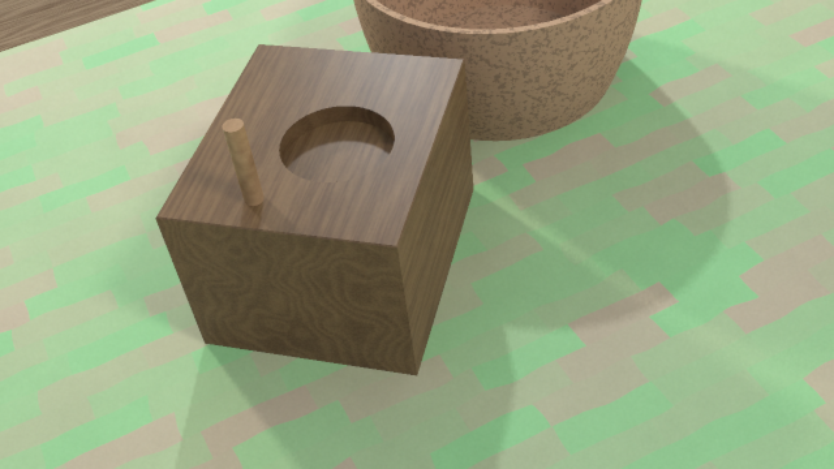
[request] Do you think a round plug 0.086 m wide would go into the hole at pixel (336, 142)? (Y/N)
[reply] N
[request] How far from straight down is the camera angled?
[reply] 44°
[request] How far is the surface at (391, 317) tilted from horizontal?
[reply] 90°
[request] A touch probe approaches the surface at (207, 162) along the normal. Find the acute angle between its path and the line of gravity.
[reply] 0°
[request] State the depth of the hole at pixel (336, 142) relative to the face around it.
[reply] 0.008 m
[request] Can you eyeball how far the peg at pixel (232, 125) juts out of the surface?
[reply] 0.034 m
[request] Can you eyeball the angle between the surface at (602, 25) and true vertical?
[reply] 3°
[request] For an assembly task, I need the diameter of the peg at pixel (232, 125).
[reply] 0.007 m
